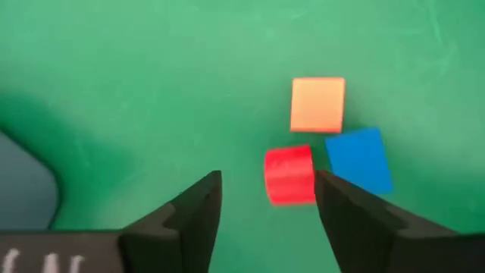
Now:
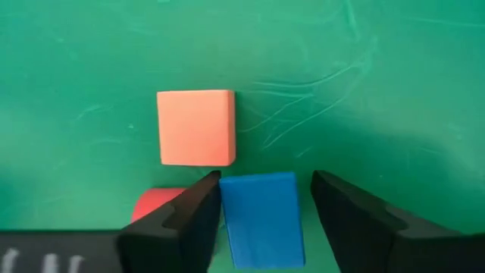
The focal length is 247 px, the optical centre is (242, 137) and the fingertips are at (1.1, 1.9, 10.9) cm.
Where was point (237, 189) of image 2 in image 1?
[337, 144]
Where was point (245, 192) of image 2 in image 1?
[344, 145]
